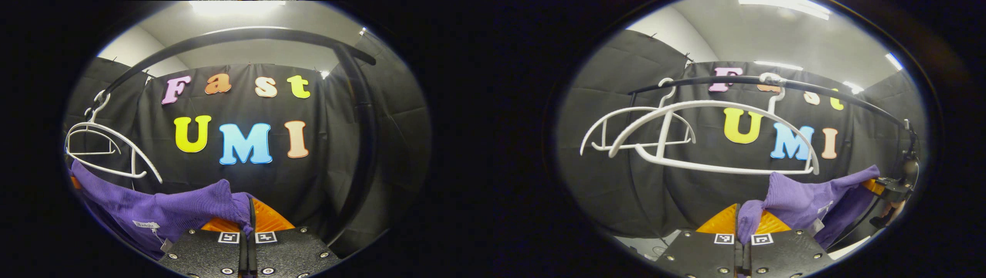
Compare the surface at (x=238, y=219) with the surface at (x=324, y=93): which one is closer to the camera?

surface at (x=238, y=219)

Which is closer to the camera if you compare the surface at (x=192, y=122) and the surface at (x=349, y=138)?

surface at (x=349, y=138)

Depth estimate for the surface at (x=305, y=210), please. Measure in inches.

33

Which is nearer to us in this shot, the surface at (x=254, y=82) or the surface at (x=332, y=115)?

surface at (x=332, y=115)

